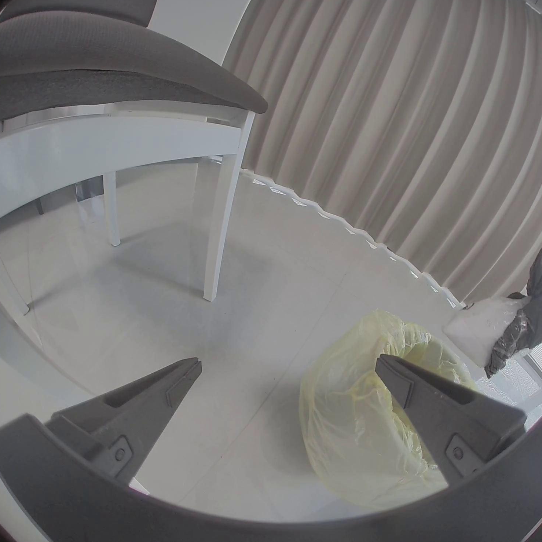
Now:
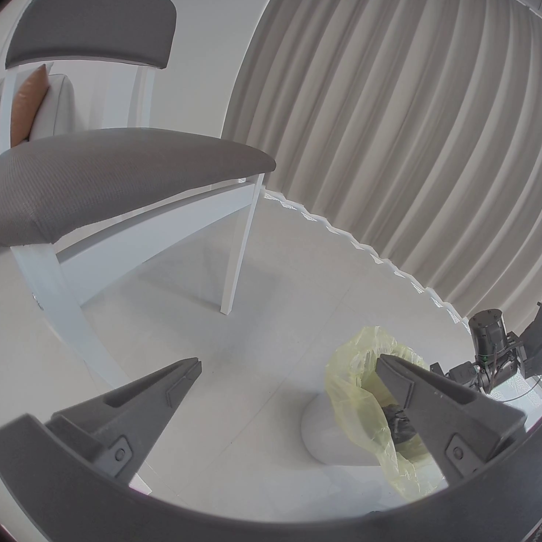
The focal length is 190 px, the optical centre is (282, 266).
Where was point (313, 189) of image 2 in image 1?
[303, 173]
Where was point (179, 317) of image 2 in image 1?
[156, 305]
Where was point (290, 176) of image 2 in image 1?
[280, 159]
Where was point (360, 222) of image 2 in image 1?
[353, 207]
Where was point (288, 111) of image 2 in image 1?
[277, 93]
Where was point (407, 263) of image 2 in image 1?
[403, 248]
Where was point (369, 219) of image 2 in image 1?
[363, 202]
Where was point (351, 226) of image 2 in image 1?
[344, 211]
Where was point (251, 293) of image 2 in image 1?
[239, 277]
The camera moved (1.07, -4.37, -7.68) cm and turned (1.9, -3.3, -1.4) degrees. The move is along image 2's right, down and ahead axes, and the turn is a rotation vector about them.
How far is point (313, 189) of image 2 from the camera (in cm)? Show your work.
Match in image 1: (303, 173)
Lens distortion: too large to triangulate
Depth by eye ≈ 142.8 cm
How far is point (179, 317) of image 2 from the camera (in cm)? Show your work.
Match in image 1: (156, 305)
Lens distortion: too large to triangulate
Depth by eye ≈ 49.4 cm
